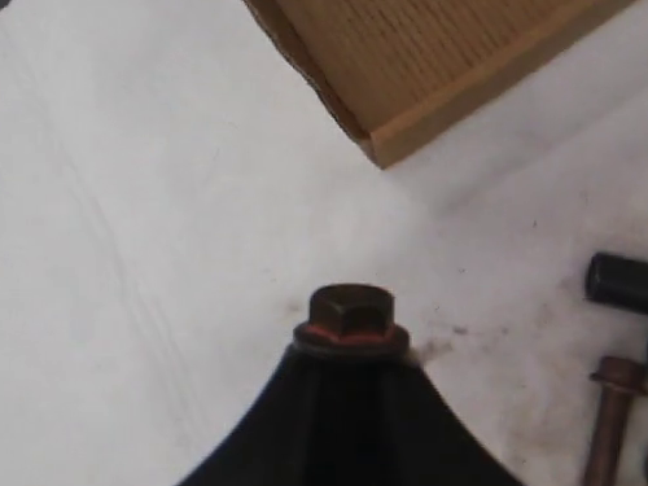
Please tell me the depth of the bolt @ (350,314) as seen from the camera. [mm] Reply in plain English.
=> The depth of the bolt @ (350,314) is 106 millimetres.
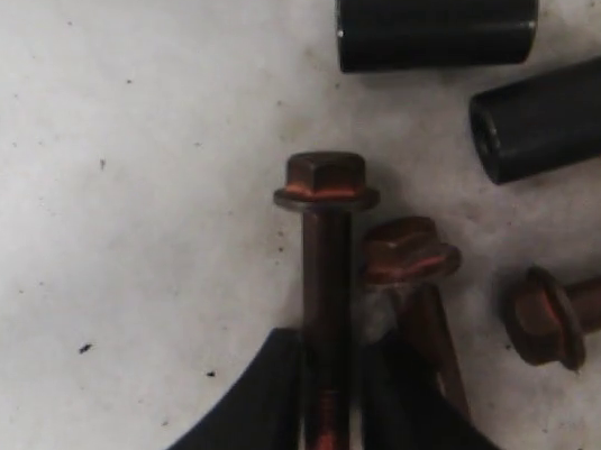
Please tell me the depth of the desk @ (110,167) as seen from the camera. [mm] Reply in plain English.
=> The depth of the desk @ (110,167) is 119 millimetres.
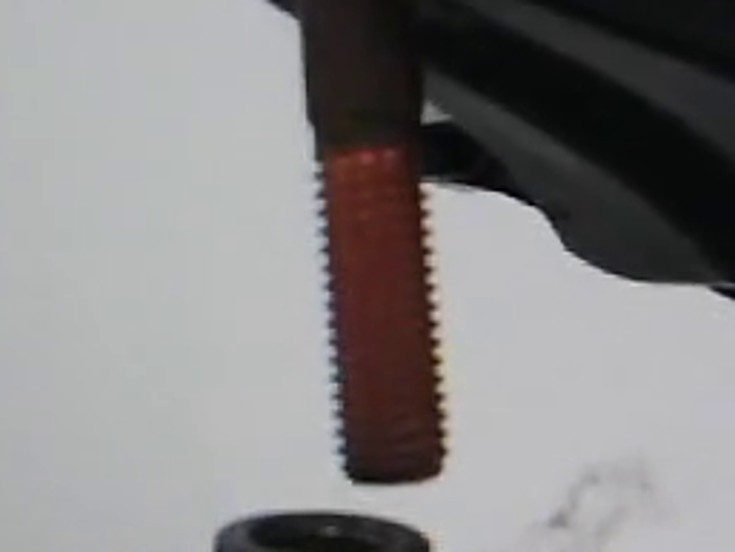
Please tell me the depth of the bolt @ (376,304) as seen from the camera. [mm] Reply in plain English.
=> The depth of the bolt @ (376,304) is 103 millimetres.
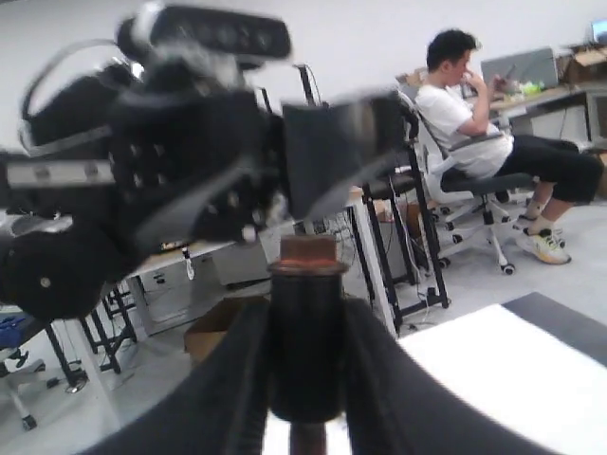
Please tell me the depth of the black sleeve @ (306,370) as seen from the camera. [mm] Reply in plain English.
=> The depth of the black sleeve @ (306,370) is 105 millimetres.
